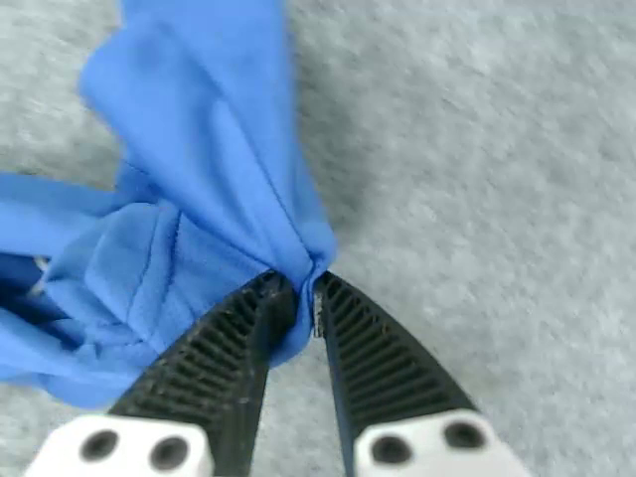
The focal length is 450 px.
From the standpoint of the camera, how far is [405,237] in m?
0.23

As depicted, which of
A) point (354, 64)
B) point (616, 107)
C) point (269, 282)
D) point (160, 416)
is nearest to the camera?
point (160, 416)

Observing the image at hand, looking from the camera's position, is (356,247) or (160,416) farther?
(356,247)

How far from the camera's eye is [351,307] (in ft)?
0.39

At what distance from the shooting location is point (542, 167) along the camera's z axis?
232 millimetres

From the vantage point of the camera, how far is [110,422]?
78 mm

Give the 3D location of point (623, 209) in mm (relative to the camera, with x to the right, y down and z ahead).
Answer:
(166, -13, 242)

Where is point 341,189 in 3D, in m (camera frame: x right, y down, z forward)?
(0.014, -0.021, 0.220)

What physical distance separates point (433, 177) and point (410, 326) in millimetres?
78

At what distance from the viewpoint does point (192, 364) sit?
0.314 ft

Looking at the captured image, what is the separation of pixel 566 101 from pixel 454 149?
63 mm

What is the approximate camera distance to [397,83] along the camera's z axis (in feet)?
0.71

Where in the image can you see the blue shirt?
[200, 189]

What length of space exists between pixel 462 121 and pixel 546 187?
0.06 meters

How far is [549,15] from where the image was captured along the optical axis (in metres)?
0.22

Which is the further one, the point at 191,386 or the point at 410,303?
the point at 410,303

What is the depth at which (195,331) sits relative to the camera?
0.345 ft

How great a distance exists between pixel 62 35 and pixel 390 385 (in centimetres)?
19.7
